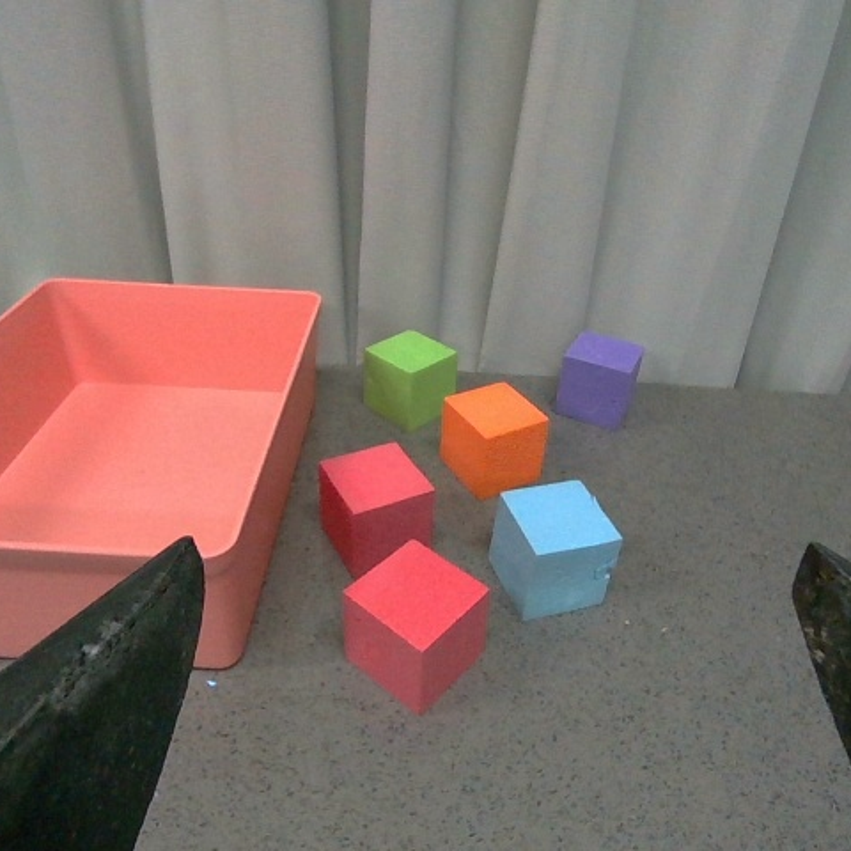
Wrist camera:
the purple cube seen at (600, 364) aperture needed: 6.6 cm.
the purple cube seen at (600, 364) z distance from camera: 62.8 cm.
